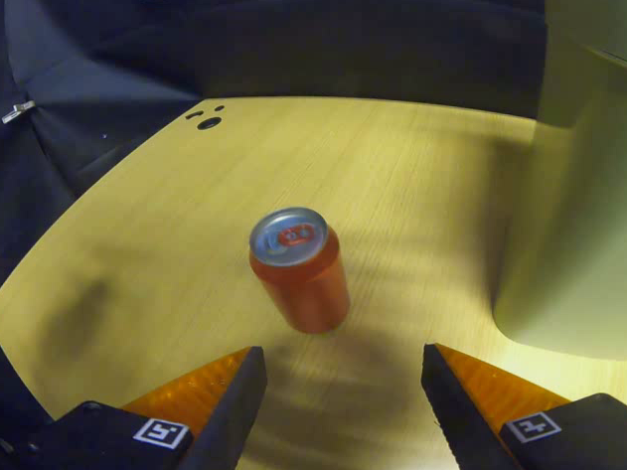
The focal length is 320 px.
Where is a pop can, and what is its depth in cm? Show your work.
Position in the image: (301, 270)
Edge pixels: (259, 279), (342, 263)
Size in pixels = √((342 - 259)² + (279 - 263)²) = 85 px
True size ≈ 5.5 cm
Distance from the camera = focal length · true size / size in pixels = 320 · 5.5 / 85 = 20.7 cm
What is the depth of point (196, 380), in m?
0.11
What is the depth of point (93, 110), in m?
0.59
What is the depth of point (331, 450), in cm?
18.7
